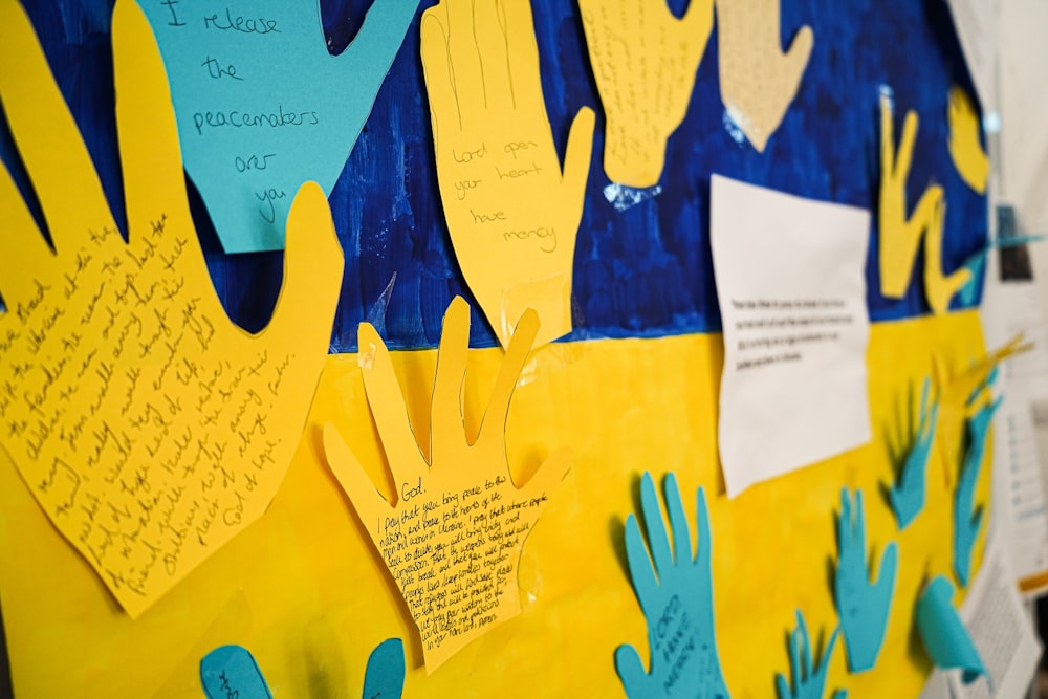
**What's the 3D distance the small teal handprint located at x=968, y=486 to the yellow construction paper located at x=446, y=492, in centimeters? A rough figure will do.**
57

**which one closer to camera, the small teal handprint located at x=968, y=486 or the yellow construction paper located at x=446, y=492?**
yellow construction paper

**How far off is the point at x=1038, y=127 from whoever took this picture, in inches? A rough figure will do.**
40

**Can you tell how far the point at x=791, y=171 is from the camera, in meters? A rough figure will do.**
0.67

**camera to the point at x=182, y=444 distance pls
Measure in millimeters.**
407

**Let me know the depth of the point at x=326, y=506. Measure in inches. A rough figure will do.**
17

